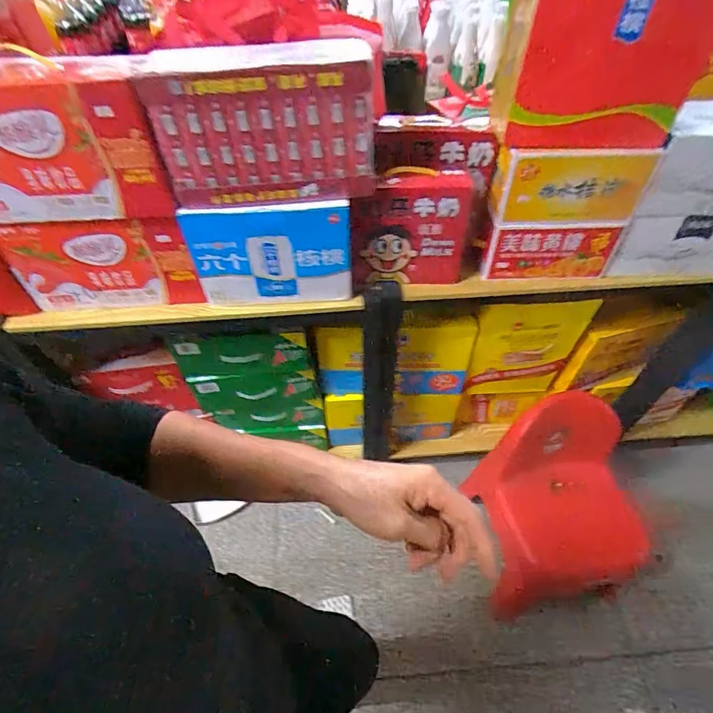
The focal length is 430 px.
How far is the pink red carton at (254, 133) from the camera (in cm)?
70.2
